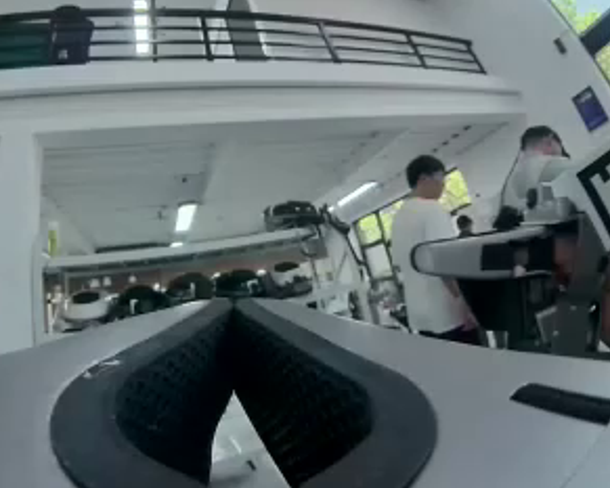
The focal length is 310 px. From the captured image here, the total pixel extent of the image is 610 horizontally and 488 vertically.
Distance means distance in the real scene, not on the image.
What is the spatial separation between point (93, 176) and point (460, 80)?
4.17 m

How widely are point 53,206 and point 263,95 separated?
3042 mm

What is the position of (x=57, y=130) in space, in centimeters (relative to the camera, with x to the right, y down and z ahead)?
(-152.7, -62.6, 149.2)

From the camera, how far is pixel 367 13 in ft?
11.79

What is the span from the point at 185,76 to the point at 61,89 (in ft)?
2.83

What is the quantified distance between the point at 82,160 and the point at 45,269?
4.593ft

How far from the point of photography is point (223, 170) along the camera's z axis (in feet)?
10.78

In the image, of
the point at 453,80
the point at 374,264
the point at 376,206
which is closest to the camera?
the point at 453,80

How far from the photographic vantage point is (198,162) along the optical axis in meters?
3.07

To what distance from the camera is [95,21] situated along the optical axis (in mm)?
1920

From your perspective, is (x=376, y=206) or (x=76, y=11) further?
(x=376, y=206)

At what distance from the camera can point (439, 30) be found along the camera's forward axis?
4.19m

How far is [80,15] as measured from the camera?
1795 mm

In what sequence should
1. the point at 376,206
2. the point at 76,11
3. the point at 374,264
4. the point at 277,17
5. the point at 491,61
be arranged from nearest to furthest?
the point at 76,11, the point at 277,17, the point at 491,61, the point at 376,206, the point at 374,264

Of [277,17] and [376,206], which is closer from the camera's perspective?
[277,17]

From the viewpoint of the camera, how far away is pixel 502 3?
11.279ft

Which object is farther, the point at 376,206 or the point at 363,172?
the point at 376,206

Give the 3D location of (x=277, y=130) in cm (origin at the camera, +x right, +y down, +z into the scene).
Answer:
(-18.9, -86.1, 233.8)

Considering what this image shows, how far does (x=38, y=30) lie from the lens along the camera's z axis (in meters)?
1.60

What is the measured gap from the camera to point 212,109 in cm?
197.6

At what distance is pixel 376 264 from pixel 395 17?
588.1cm

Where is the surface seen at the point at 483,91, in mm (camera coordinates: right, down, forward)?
(2269, -1689, 3486)

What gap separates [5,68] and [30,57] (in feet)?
0.75
